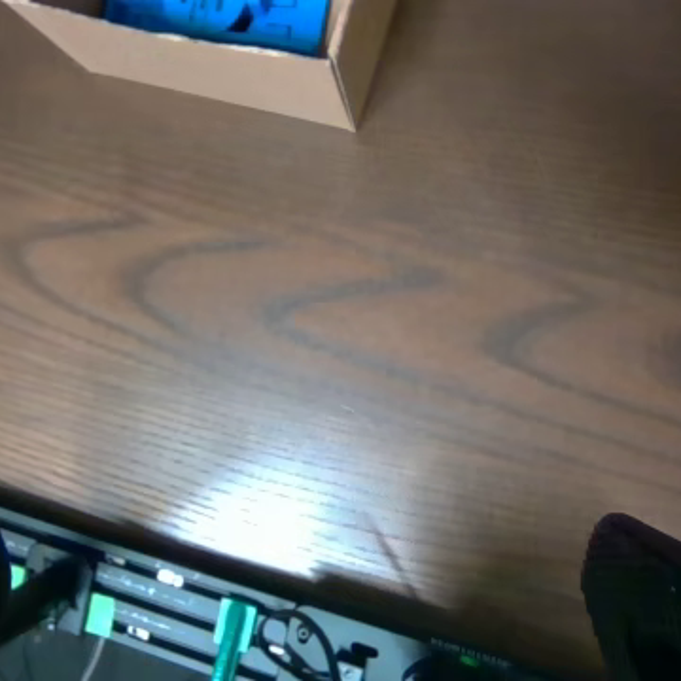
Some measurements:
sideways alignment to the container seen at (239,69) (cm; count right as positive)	-2.9
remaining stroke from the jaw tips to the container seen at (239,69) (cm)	29.2
